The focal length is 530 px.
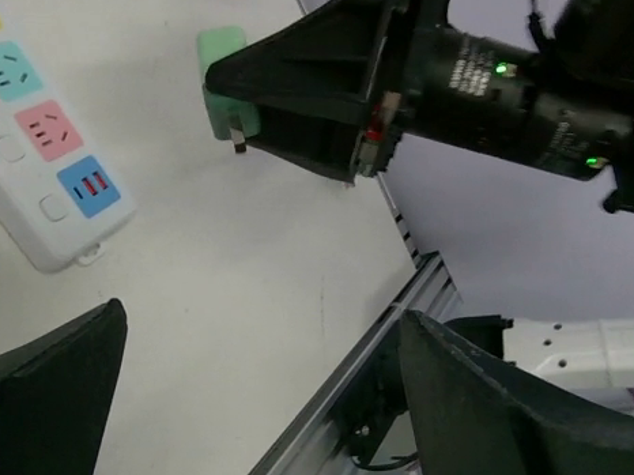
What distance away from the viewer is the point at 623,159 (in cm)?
27.1

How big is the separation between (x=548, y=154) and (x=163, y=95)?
32.1 cm

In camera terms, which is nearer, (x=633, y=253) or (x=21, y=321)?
(x=21, y=321)

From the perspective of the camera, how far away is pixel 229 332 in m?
0.438

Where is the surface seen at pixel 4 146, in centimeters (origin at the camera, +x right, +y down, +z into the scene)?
(-18.2, -5.3, 29.8)

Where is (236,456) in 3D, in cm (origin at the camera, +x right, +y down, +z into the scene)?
(-6.3, 17.1, 40.5)

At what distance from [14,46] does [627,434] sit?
0.371 metres

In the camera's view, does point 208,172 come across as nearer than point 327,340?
Yes

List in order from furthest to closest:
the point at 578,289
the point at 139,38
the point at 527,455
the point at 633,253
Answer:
the point at 578,289
the point at 633,253
the point at 139,38
the point at 527,455

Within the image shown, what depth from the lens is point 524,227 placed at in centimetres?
76.0

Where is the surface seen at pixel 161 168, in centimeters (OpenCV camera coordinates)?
(-12.8, -5.7, 43.2)

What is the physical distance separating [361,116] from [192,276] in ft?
0.779

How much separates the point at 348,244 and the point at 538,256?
30.4cm

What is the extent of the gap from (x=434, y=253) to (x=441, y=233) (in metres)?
0.033

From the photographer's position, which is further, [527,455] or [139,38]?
[139,38]

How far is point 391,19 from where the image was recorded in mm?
246

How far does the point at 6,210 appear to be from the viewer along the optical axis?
0.303 m

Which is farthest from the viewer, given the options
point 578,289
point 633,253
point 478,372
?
point 578,289

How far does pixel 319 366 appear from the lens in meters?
0.521

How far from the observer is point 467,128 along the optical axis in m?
0.268

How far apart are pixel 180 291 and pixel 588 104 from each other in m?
0.297

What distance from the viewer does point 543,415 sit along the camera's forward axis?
0.258ft

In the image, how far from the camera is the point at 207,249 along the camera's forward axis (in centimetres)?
44.6
